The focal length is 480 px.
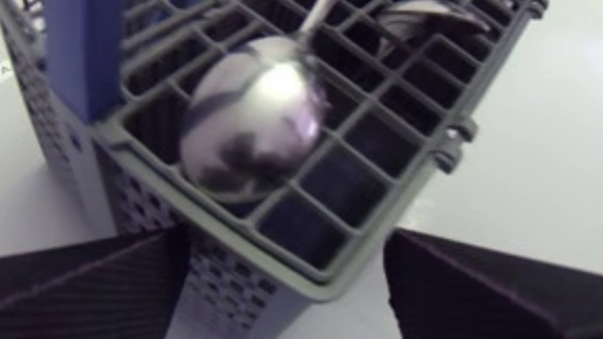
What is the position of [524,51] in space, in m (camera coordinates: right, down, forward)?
(0.200, -0.101, 0.381)

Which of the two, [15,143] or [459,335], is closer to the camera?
[459,335]

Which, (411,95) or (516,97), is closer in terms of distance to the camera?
(411,95)

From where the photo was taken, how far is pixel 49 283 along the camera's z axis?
0.183ft

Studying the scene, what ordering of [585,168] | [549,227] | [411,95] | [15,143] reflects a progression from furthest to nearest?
[585,168] > [549,227] > [15,143] > [411,95]

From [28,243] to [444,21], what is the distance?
0.198m

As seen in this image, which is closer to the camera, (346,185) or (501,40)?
(346,185)

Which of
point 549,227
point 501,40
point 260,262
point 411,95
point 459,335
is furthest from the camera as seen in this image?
point 549,227

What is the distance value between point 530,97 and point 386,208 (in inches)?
11.67

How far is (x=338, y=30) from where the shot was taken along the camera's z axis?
5.40 inches

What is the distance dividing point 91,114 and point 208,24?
0.147 ft

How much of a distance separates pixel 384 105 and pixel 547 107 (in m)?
0.285

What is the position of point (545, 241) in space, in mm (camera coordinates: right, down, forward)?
(152, 49, 268)

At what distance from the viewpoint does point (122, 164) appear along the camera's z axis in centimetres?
10.8

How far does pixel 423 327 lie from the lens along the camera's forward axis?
8.1 centimetres

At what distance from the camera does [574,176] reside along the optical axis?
1.011ft

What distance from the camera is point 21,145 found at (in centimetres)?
21.8

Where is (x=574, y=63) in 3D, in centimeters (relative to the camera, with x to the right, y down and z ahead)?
(26.4, -9.5, 39.6)

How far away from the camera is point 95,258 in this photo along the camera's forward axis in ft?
0.229

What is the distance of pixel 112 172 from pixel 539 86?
1.148ft

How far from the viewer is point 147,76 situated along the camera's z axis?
12.2 cm

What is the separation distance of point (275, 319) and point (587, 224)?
0.835ft

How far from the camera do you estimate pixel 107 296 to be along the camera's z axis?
71 mm
